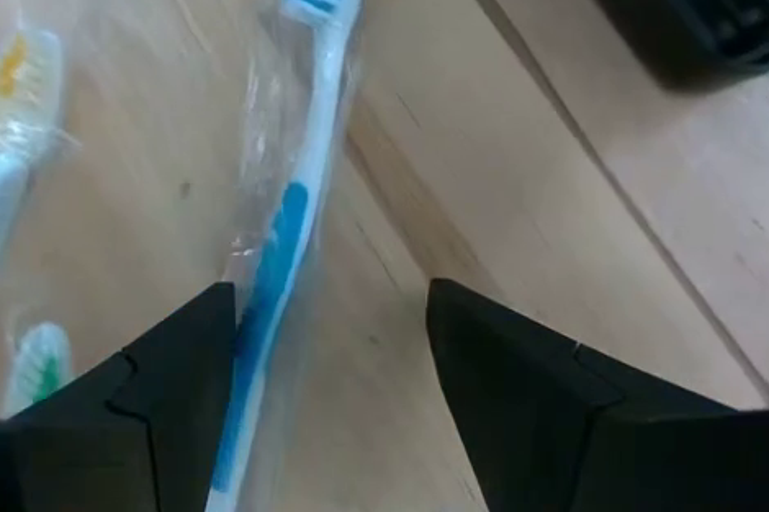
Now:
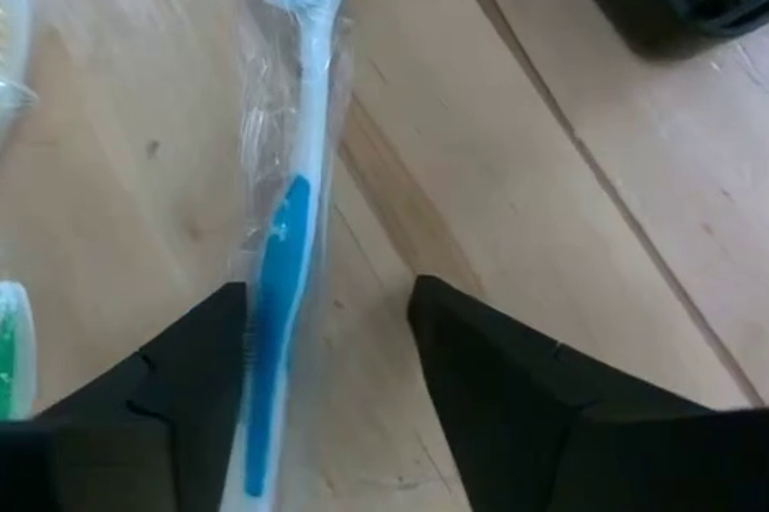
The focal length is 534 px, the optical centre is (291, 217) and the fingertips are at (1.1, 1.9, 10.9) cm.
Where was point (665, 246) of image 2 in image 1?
[697, 276]
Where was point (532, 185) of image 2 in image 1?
[563, 219]
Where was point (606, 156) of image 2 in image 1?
[635, 188]
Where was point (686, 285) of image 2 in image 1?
[717, 316]
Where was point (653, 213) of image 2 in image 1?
[684, 243]
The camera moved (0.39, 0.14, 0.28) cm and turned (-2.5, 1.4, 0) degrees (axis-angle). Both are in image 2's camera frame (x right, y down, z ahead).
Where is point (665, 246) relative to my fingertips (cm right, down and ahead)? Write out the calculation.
Same point in image 1: (697, 276)
Lens distortion: small
Without the rotation = (697, 276) rotated by (2.5, -1.4, 0) degrees = (675, 252)
Shift in x = 675 − 665 = 10 px
Pixels from centre = 675 − 291 = 384 px
Depth = (focal length × move right − pixels from centre × move ahead) ÷ shift = (534 × 0.39 − 384 × 0.28) ÷ 10 = (208.26 − 107.52) ÷ 10 = 100.74 ÷ 10 = 10.1 cm
Right of the camera = (x − centre x) × depth ÷ focal length = (665 − 291) × 10.1 ÷ 534 = 7.1 cm
Down from the camera = (y − centre y) × depth ÷ focal length = (246 − 217) × 10.1 ÷ 534 = 0.5 cm
Offset = (right, down, depth) − fingertips = (7.1, 0.5, 10.1) − (1.1, 1.9, 10.9) = (6.0, -1.4, -0.8) cm
Between the fingers? no
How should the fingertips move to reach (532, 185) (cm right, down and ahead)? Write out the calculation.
Same point in image 1: (563, 219)
Lens distortion: small
Without the rotation = (563, 219) rotated by (2.5, -1.4, 0) degrees = (547, 196)
Shift in x = 547 − 532 = 15 px
Pixels from centre = 547 − 291 = 256 px
Depth = (focal length × move right − pixels from centre × move ahead) ÷ shift = (534 × 0.39 − 256 × 0.28) ÷ 15 = (208.26 − 71.68) ÷ 15 = 136.58 ÷ 15 = 9.1 cm
Right of the camera = (x − centre x) × depth ÷ focal length = (532 − 291) × 9.1 ÷ 534 = 4.1 cm
Down from the camera = (y − centre y) × depth ÷ focal length = (185 − 217) × 9.1 ÷ 534 = -0.5 cm
Offset = (right, down, depth) − fingertips = (4.1, -0.5, 9.1) − (1.1, 1.9, 10.9) = (3.0, -2.4, -1.8) cm
Between the fingers? no
